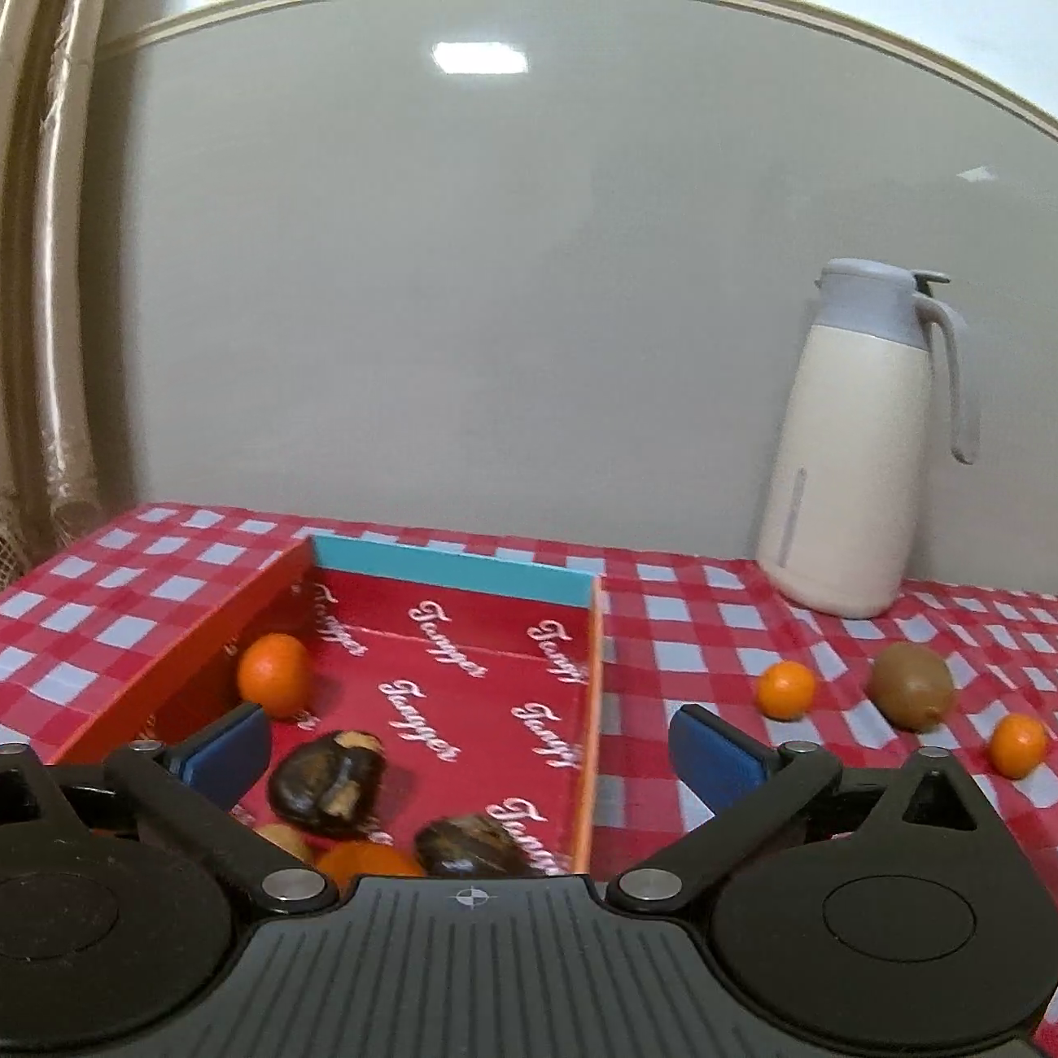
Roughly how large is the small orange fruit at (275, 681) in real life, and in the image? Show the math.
True size ≈ 3.8 cm
Edge pixels: (275, 633), (275, 718)
Size in pixels = 718 - 633 = 85 px
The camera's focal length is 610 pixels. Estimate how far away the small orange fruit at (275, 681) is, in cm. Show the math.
Depth = focal length * true size / size in pixels = 610 * 3.8 / 85 = 27.3 cm
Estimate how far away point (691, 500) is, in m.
0.511
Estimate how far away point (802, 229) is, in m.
0.404
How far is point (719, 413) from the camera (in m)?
0.479
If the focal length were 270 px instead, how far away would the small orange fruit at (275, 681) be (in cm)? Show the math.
Depth = focal length * true size / size in pixels = 270 * 3.8 / 85 = 12.1 cm
